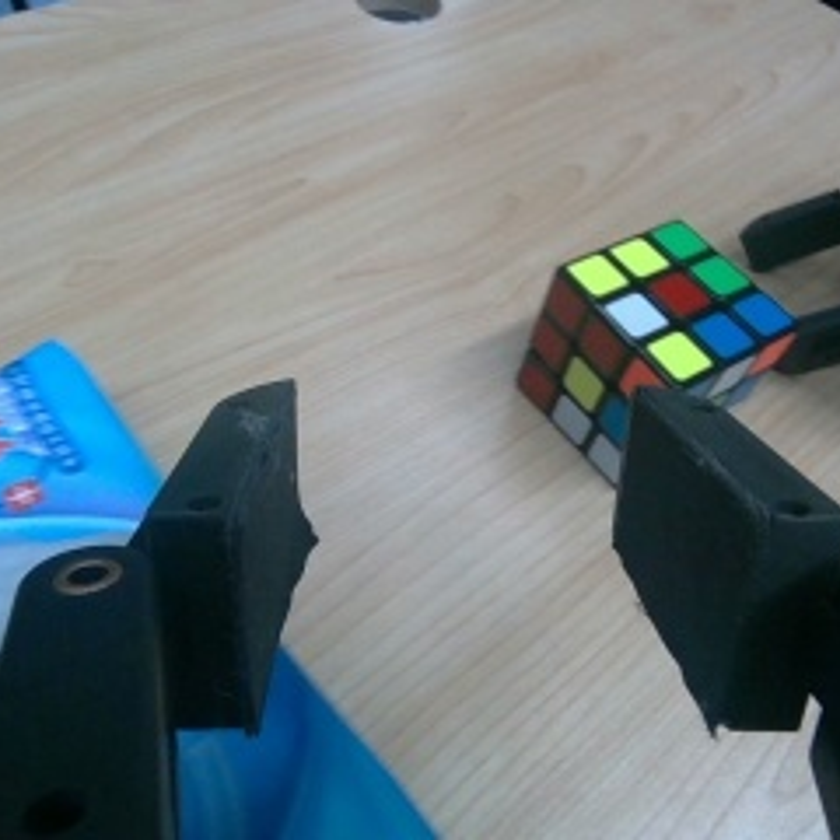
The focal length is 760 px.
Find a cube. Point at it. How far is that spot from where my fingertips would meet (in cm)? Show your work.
Where the fingertips would meet: at (456, 471), depth ≈ 11.4 cm
Cube: at (656, 320), depth ≈ 22.6 cm
Forward = object depth − fingertip depth = 22.6 − 11.4 = 11.2 cm
Right of the fingertips ≈ 6.9 cm
Down from the fingertips ≈ -3.8 cm
Straight-line distance = √(forward² + right² + down²) = √(11.2² + 6.9² + (-3.8)²) = 13.7 cm
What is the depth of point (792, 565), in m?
0.072
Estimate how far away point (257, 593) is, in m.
0.082
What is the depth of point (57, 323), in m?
0.277
